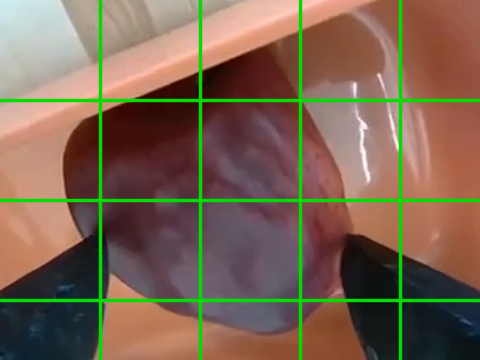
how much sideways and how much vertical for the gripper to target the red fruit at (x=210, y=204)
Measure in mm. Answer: Left: 6 mm, then up: 15 mm
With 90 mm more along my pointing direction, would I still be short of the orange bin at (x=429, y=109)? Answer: No
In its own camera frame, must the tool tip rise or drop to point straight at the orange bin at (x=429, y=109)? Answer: Up
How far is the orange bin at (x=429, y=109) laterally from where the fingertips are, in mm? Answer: Right: 60 mm
